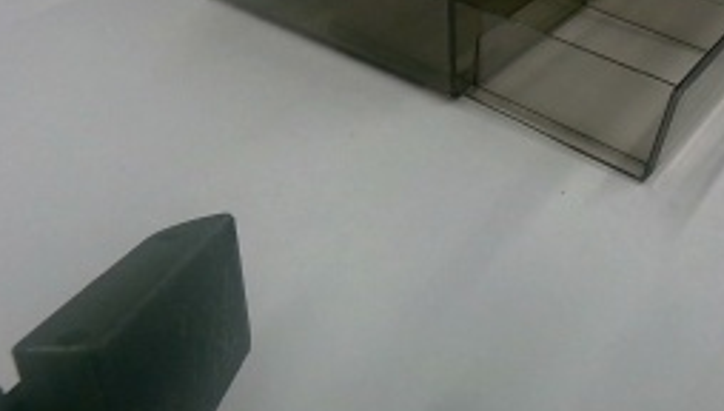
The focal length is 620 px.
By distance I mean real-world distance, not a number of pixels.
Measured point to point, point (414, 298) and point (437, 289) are 0.6 centimeters apart.
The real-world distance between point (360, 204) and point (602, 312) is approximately 7.3 centimeters.
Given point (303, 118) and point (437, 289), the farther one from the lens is point (303, 118).
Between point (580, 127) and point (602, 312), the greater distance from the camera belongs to point (580, 127).
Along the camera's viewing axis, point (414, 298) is 15.1 centimeters out.
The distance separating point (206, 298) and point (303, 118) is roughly 12.9 centimeters.
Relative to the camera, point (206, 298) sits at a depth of 9.0 centimeters.
